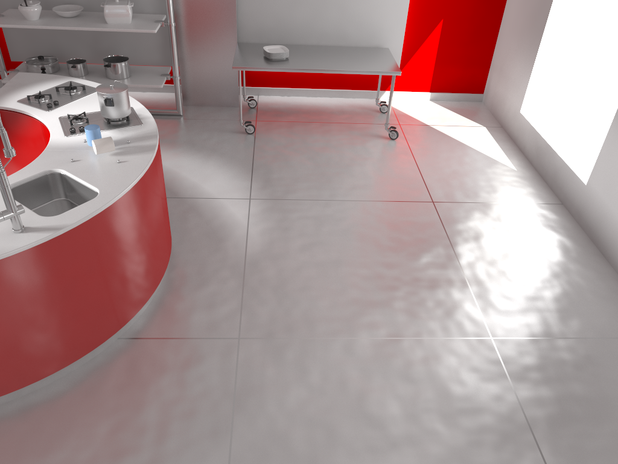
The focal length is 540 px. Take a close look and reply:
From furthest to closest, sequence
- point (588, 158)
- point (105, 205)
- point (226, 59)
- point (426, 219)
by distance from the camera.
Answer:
point (226, 59), point (588, 158), point (426, 219), point (105, 205)

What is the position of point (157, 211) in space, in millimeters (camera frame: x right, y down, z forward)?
(-889, -119, 3148)

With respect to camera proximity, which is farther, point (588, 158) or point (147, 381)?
point (588, 158)

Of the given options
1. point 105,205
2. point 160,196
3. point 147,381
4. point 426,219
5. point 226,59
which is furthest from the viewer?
point 226,59

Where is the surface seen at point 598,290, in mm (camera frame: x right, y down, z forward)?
(1949, 392, 3605)

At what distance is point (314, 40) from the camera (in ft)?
17.9

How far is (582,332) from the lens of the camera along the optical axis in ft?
10.7

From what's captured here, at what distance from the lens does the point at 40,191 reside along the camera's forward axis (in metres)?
2.83

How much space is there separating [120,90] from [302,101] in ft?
9.99

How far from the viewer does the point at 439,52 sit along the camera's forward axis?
232 inches

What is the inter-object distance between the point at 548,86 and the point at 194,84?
3.53 meters

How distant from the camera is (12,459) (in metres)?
2.44

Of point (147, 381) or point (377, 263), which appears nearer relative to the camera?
point (147, 381)

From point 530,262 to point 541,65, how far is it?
223 centimetres

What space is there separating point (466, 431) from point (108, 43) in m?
4.86

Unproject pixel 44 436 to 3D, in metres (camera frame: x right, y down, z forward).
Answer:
(-1.25, 0.97, 2.54)

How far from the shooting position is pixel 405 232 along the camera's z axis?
159 inches

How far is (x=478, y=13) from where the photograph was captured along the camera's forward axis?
568cm

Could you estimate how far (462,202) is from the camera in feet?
14.5

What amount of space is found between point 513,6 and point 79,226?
489 centimetres

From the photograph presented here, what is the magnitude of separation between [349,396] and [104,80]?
3932mm

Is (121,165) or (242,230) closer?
(121,165)

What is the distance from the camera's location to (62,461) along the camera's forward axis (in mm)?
2442
